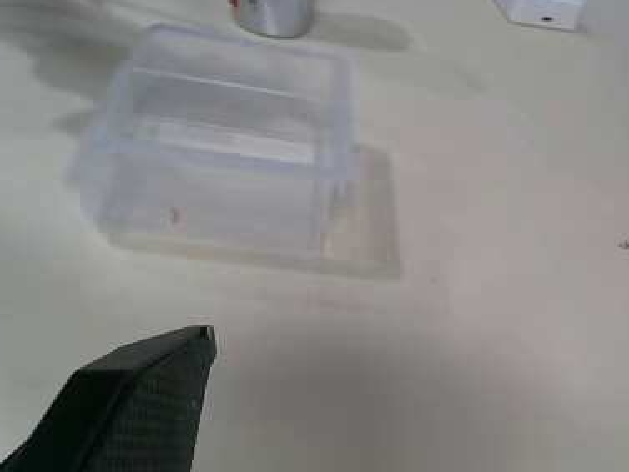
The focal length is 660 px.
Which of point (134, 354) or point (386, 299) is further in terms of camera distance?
point (386, 299)

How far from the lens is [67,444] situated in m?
0.07

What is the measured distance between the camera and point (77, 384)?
0.07 metres

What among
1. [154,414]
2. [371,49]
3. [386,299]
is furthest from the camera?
[371,49]

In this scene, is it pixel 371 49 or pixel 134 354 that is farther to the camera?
pixel 371 49

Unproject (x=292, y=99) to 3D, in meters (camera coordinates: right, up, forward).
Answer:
(-0.011, 0.075, 0.373)

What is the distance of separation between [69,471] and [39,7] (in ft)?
1.33

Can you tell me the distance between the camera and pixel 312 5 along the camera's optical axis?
1.443 feet

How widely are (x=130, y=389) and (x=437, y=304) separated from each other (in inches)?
8.65

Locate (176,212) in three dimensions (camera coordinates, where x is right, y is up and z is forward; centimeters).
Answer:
(-5.9, 1.0, 29.4)

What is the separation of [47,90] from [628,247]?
0.31 m

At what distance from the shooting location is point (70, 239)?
0.911 ft

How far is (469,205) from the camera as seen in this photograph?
13.36 inches

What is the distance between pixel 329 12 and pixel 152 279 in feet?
0.94

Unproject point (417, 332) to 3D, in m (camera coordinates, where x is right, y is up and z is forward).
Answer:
(0.043, -0.040, 0.267)

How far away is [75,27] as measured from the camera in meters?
0.40

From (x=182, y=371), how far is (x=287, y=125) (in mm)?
284

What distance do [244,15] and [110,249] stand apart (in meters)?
0.22

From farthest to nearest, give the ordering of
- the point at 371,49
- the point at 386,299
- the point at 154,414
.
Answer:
the point at 371,49
the point at 386,299
the point at 154,414

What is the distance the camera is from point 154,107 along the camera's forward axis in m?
0.35

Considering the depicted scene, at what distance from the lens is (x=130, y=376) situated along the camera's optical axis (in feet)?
0.25

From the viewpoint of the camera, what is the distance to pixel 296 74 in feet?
1.18
